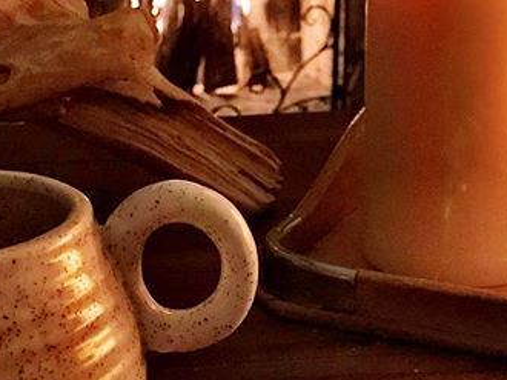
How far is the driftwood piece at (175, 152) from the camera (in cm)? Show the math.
Edges: (64, 97), (279, 194)
True span: about 14.5 cm
Span in the image = sqrt((279 - 64)^2 + (194 - 97)^2) = 236 px
Focal length: about 1110 px
Distance from the camera = focal length * true span / span in the image = 1110 * 14.5 / 236 = 68.2 cm
